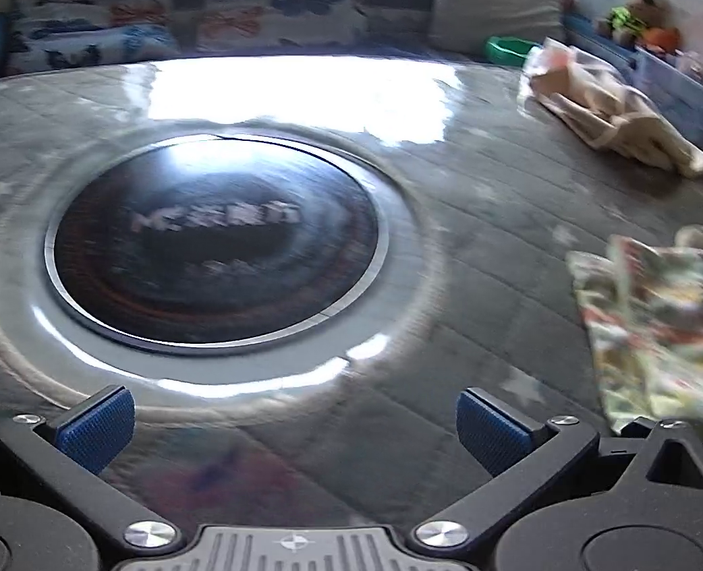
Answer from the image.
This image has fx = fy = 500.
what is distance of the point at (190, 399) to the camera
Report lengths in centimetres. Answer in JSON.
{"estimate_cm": 22.0}
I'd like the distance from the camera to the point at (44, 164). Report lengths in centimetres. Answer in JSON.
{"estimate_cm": 35.2}
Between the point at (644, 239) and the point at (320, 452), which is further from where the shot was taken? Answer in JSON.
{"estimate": "point at (644, 239)"}
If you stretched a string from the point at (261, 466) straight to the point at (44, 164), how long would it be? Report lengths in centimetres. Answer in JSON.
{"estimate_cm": 31.7}
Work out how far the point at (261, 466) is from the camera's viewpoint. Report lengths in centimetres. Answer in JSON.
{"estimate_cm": 20.0}
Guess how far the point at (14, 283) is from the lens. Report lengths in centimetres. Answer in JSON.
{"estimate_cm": 25.6}
